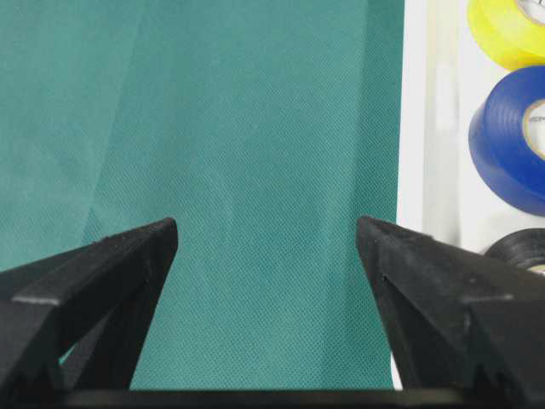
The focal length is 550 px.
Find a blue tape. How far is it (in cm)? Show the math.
Pixel: (507, 165)
Edge pixels: (507, 76), (507, 202)
Apparent size = 202 - 76 = 126 px
Real size ≈ 6.1 cm
Depth = focal length · real size / apparent size = 550 · 6.1 / 126 = 26.6 cm
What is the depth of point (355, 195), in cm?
26.7
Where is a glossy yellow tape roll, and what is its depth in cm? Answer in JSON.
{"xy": [507, 27], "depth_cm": 28.1}
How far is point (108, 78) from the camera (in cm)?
28.1
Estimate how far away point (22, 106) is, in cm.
27.3
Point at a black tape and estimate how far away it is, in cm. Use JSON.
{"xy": [521, 249], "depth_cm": 24.1}
